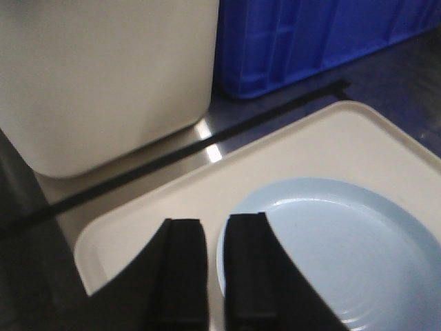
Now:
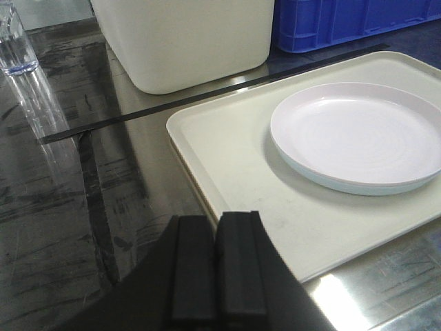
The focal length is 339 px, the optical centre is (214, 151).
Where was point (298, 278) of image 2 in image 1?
out of view
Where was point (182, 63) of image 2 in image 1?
[91, 142]
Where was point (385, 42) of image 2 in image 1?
[345, 77]
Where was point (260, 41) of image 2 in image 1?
[198, 95]
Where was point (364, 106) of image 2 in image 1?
[330, 203]
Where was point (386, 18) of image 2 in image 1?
[346, 45]
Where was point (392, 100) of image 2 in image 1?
[363, 195]
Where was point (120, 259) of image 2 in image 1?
out of view
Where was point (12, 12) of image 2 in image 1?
out of view
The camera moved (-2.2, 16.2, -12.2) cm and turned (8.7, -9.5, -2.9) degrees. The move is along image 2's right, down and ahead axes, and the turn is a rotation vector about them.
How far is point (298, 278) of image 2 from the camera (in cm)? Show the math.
Match in image 1: out of view, so can't triangulate
Estimated depth ≈ 25.1 cm
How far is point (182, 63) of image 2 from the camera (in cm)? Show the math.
Match in image 1: (91, 142)
Lens distortion: small
With the camera's turn undone = (91, 142) rotated by (-8.7, 9.5, 2.9) degrees = (150, 188)
Shift in y = 188 − 63 = 125 px
Pixels from centre = 188 − 151 = 37 px
Depth = (focal length × move down − pixels from centre × move ahead) ÷ shift = (339 × 16.2 − 37 × (-12.2)) ÷ 125 = (5491.8 − (-451.4)) ÷ 125 = 5943.2 ÷ 125 = 47.5 cm
